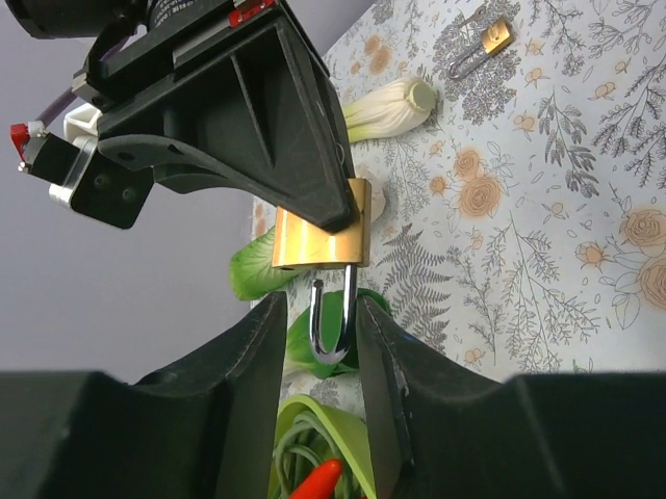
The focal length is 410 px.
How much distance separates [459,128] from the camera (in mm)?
432

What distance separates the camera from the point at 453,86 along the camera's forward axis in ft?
1.48

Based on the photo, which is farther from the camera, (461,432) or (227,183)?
(227,183)

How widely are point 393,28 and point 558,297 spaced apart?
0.42 metres

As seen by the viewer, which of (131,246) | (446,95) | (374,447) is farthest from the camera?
(131,246)

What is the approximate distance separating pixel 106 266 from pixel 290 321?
0.972ft

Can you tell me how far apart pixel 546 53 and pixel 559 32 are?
0.062ft

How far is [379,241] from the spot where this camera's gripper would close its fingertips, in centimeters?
35.6

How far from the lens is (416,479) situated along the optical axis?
0.195 ft

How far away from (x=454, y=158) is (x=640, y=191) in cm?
17.6

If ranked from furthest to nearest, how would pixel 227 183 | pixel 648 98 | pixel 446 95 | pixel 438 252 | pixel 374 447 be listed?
pixel 446 95 > pixel 438 252 > pixel 648 98 > pixel 227 183 > pixel 374 447

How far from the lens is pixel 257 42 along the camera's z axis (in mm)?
153

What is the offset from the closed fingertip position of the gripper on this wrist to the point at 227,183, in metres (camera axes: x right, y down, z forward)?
(-0.046, -0.052, 0.050)

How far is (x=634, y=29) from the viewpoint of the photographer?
31.4 cm

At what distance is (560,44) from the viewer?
14.15 inches

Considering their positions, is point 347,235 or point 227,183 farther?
point 227,183

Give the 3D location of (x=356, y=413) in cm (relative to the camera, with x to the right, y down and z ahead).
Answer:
(3.7, 18.7, 47.5)

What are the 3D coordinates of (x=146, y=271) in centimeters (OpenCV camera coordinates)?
(-29.0, 3.0, 65.9)

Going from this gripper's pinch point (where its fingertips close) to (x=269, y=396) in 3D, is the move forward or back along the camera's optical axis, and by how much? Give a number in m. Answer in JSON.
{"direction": "back", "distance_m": 0.055}

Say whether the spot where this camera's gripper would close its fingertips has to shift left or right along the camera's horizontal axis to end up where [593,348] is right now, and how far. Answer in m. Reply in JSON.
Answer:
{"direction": "right", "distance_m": 0.198}

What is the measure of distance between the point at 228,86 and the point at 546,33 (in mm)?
346

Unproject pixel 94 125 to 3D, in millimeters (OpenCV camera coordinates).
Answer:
(-115, -64, 201)

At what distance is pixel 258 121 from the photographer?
0.511 ft

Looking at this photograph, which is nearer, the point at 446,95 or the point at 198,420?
the point at 198,420

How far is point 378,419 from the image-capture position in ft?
0.26

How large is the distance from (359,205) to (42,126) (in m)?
0.18

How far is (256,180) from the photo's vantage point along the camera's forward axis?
0.15m
